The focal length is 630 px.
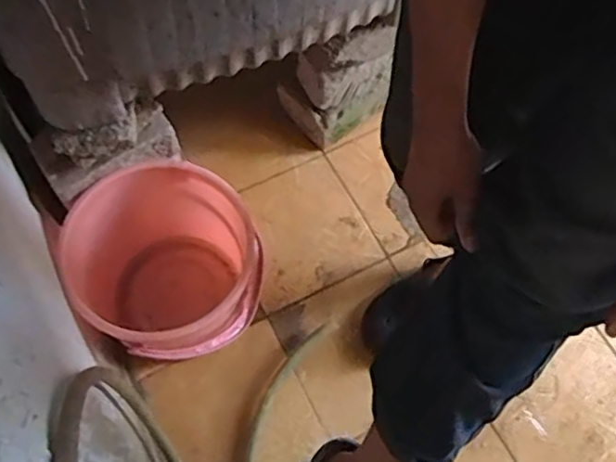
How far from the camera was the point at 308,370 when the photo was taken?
1041 mm

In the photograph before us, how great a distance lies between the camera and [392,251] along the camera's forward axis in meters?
1.150

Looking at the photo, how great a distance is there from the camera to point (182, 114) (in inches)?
47.40

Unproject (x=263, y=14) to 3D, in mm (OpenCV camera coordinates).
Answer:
(-55, -268, 781)

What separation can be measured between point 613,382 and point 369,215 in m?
0.497

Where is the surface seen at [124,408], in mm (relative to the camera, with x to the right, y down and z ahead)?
(-261, 253, 893)

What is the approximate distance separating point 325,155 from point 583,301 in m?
0.780

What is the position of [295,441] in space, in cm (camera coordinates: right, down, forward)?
(-2.0, 33.7, 101.5)

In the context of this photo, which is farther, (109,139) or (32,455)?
(109,139)

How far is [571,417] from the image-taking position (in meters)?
1.047

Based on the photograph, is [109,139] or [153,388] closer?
[109,139]

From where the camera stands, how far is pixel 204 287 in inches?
43.54

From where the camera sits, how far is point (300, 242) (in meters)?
1.164

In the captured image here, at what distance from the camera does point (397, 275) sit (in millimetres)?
1127

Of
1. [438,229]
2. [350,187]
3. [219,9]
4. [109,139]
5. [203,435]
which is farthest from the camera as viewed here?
[350,187]

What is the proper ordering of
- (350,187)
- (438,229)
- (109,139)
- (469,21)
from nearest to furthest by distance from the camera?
(469,21) < (438,229) < (109,139) < (350,187)

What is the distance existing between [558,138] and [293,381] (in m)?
0.665

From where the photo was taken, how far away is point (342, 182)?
1.214 meters

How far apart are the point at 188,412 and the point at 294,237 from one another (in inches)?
14.15

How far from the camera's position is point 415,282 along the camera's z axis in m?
1.073

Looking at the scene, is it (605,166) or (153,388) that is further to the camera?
(153,388)

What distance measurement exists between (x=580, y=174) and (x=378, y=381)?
32.9cm

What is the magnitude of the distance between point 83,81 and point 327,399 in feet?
2.015
